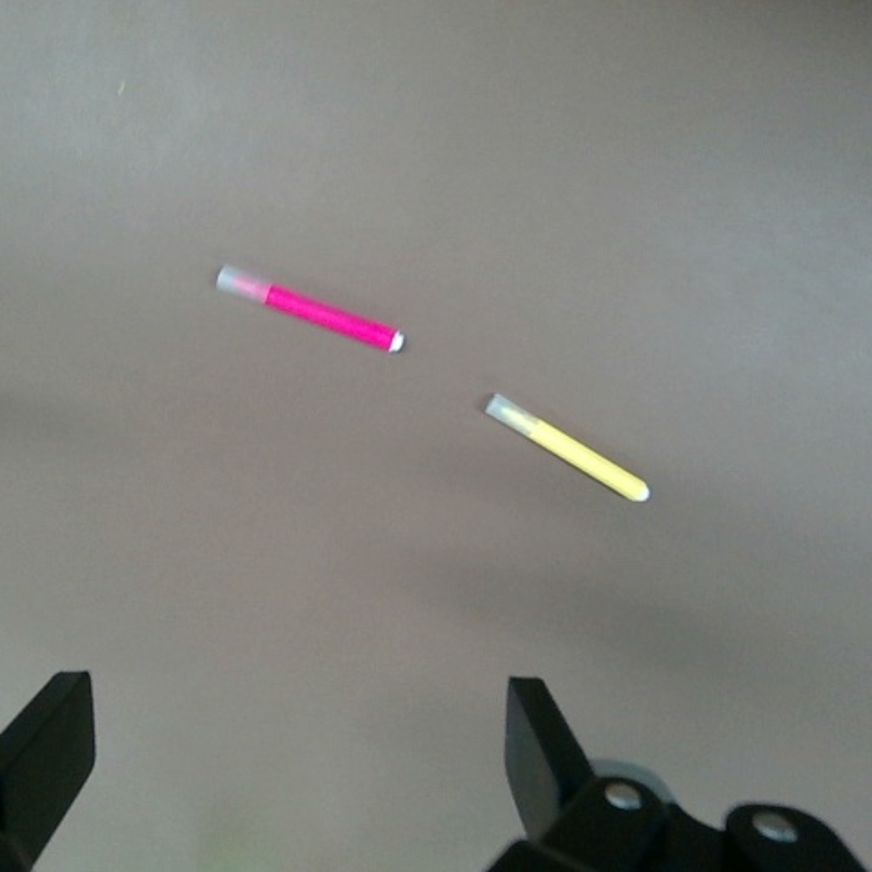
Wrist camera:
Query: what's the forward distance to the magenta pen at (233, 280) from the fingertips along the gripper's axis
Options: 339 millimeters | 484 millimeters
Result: 339 millimeters
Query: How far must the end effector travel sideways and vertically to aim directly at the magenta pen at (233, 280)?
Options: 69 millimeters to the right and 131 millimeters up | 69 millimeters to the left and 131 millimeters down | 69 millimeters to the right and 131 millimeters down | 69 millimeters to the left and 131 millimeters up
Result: 69 millimeters to the left and 131 millimeters up
